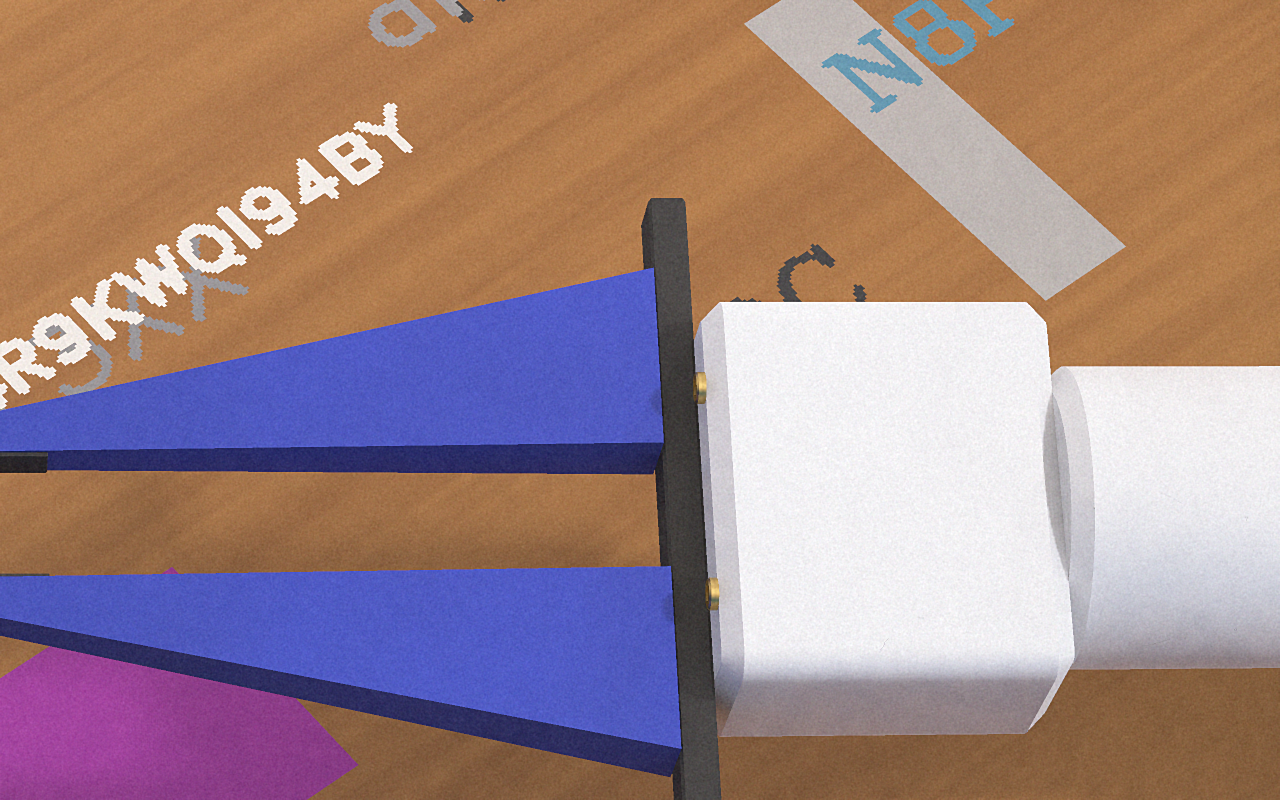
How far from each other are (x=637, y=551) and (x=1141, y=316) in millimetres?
103

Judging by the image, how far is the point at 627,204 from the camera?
1.009m

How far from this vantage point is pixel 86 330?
99.2cm

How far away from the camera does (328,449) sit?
0.865 meters

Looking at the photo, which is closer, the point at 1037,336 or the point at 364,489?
the point at 1037,336

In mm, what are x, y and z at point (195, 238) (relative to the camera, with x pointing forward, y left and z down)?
(1004, 80, -29)

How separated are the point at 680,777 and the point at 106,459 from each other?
0.332 feet

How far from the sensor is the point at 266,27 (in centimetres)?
103.4

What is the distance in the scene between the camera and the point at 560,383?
87.1 cm

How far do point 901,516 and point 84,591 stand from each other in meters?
0.125

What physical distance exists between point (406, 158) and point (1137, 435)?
0.201m

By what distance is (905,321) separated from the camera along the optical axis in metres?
0.871

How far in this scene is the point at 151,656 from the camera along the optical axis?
85.2cm

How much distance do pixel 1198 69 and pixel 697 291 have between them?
10.5cm

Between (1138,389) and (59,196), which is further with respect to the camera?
(59,196)

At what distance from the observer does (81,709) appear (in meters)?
0.944

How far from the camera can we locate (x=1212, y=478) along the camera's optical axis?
85.9 cm

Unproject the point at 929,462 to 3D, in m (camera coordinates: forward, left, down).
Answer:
(0.862, -0.044, 0.010)

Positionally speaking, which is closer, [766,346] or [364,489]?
[766,346]

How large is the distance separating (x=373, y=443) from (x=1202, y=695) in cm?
16.4

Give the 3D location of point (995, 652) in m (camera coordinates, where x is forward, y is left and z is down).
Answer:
(0.852, -0.054, 0.038)
